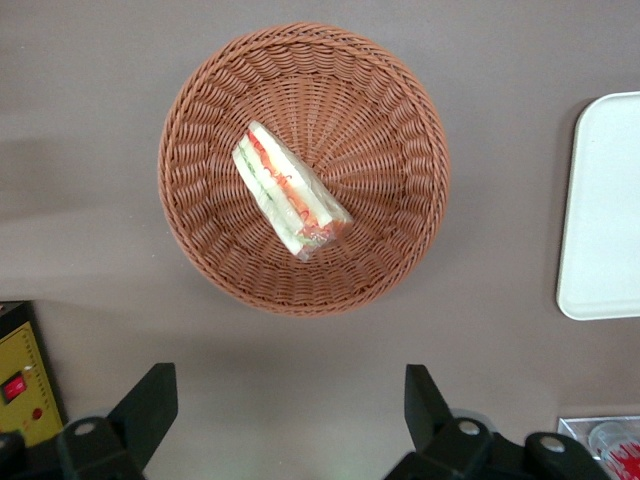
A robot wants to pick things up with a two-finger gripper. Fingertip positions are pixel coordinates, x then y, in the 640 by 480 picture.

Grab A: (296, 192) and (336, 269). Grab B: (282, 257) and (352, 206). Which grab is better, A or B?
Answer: B

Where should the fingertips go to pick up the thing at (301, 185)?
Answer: [[266, 241], [323, 169]]

